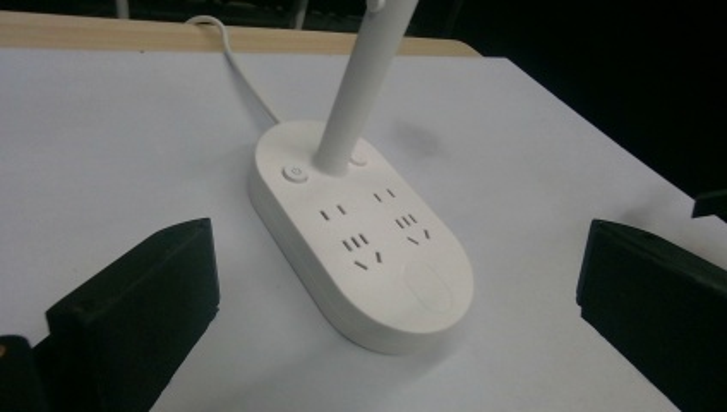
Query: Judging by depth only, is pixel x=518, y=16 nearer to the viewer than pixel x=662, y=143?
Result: No
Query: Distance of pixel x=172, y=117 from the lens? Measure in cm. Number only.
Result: 27.7
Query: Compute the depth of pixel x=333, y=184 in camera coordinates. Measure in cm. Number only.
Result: 24.3
